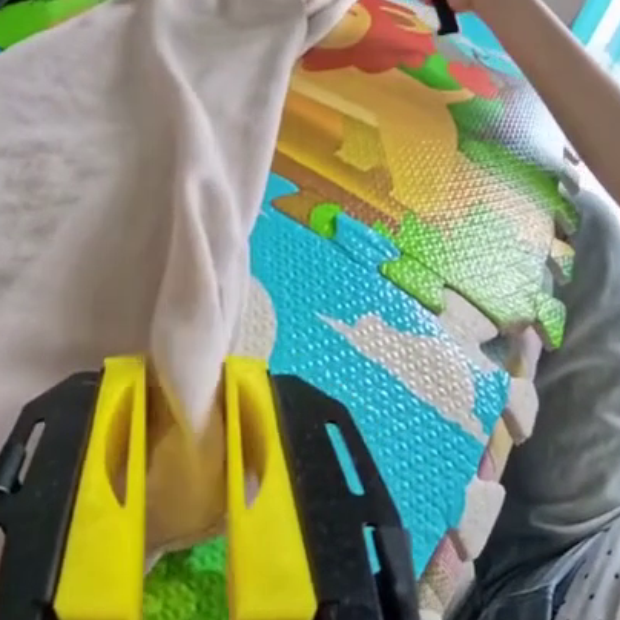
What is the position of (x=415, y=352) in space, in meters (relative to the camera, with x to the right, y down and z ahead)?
(0.064, 0.024, 0.260)

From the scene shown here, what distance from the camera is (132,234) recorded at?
238mm

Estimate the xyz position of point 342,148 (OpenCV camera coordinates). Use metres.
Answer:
(0.031, -0.131, 0.348)

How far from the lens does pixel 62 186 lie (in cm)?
24.7

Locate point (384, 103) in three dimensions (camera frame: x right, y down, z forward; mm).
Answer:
(81, -203, 411)

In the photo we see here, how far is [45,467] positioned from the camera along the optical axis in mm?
71

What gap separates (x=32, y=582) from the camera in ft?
0.17

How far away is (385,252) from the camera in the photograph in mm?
295

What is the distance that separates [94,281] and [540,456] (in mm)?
526

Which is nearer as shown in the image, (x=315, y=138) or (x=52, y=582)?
(x=52, y=582)

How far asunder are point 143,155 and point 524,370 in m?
0.32

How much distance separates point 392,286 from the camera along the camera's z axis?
0.28m

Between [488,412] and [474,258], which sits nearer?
[488,412]

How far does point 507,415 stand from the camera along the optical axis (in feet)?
0.87

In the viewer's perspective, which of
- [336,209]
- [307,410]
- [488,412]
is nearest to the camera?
[307,410]

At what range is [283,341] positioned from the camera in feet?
0.77

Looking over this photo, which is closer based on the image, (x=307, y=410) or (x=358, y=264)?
(x=307, y=410)

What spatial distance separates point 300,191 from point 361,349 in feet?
0.41

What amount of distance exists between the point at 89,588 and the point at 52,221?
0.785 ft

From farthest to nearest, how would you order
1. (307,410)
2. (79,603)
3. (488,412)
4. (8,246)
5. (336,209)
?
1. (336,209)
2. (488,412)
3. (8,246)
4. (307,410)
5. (79,603)

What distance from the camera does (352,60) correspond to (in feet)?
1.48

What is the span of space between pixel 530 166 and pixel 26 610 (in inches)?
20.65

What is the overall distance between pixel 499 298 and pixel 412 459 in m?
0.15
